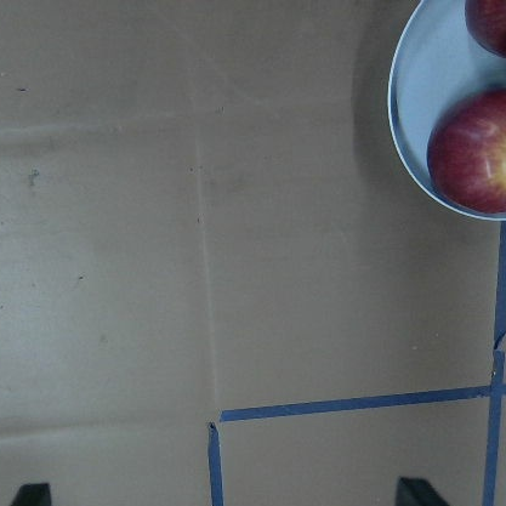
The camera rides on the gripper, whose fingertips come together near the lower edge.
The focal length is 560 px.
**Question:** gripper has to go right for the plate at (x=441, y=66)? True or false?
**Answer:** true

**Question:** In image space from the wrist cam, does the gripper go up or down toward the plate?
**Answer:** up

